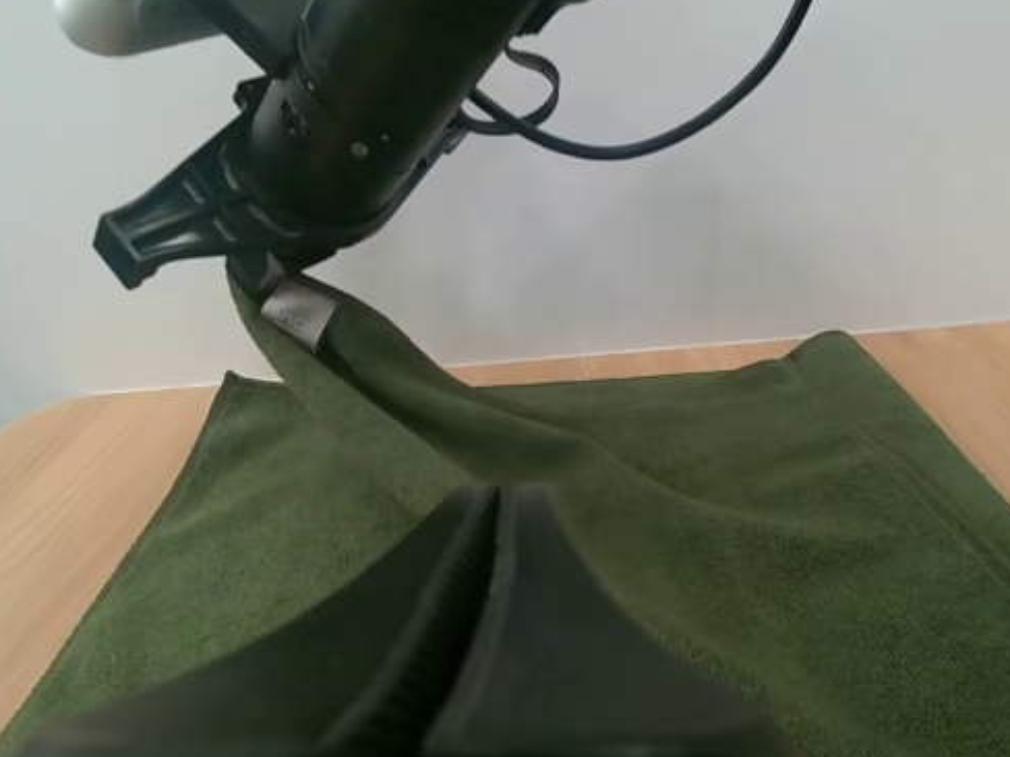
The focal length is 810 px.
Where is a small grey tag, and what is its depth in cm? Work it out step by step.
Location: (296, 309)
Edges: (267, 298), (326, 327)
Apparent span = sqrt((326 - 267)^2 + (327 - 298)^2) = 66 px
Actual span: about 2.7 cm
Depth = focal length * actual span / apparent span = 810 * 2.7 / 66 = 33.1 cm
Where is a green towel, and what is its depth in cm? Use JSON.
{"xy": [775, 516], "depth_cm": 35.0}
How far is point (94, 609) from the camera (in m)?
0.331
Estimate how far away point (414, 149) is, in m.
0.269
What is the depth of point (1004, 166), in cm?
45.5
